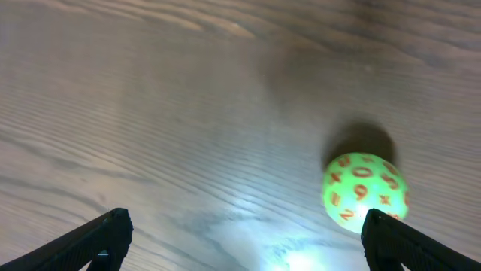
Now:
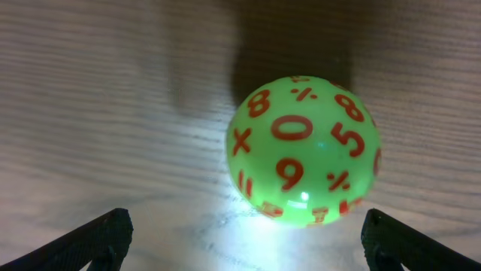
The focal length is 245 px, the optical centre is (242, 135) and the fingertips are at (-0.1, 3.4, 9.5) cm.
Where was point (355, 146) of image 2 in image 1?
[393, 184]
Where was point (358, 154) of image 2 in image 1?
[395, 188]
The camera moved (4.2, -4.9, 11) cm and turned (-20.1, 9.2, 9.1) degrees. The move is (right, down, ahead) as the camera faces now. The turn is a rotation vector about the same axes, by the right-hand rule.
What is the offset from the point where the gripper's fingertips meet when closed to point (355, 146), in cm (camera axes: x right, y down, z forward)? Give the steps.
Same point in image 1: (393, 184)
Lens distortion: small
Without the rotation = (393, 184) rotated by (20.1, -9.2, -9.1) degrees = (343, 77)
Parallax in y = 77 - 146 = -69 px
Pixels from centre = 77 - 135 = -58 px
Depth = (focal length * move down - pixels from centre * move ahead) / parallax = (245 * (-4.9) - (-58) * 11) / (-69) = (-1200.5 - (-638)) / (-69) = -562.5 / (-69) = 8.2 cm
Right of the camera = (x - centre x) * depth / focal length = (355 - 242) * 8.2 / 245 = 3.8 cm
Down from the camera = (y - centre y) * depth / focal length = (146 - 135) * 8.2 / 245 = 0.4 cm
From the fingertips = (right, down, depth) - fingertips = (3.8, 0.4, 8.2) - (-0.1, 3.4, 9.5) = (3.9, -3.0, -1.3) cm
Is that point where the fingertips would close? no
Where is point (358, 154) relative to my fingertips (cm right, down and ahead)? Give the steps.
Same point in image 1: (395, 188)
Lens distortion: small
Without the rotation = (395, 188) rotated by (20.1, -9.2, -9.1) degrees = (344, 80)
Parallax in y = 80 - 154 = -74 px
Pixels from centre = 80 - 135 = -55 px
Depth = (focal length * move down - pixels from centre * move ahead) / parallax = (245 * (-4.9) - (-55) * 11) / (-74) = (-1200.5 - (-605)) / (-74) = -595.5 / (-74) = 8.0 cm
Right of the camera = (x - centre x) * depth / focal length = (358 - 242) * 8.0 / 245 = 3.8 cm
Down from the camera = (y - centre y) * depth / focal length = (154 - 135) * 8.0 / 245 = 0.6 cm
From the fingertips = (right, down, depth) - fingertips = (3.8, 0.6, 8.0) - (-0.1, 3.4, 9.5) = (3.9, -2.8, -1.5) cm
Is that point where the fingertips would close? no
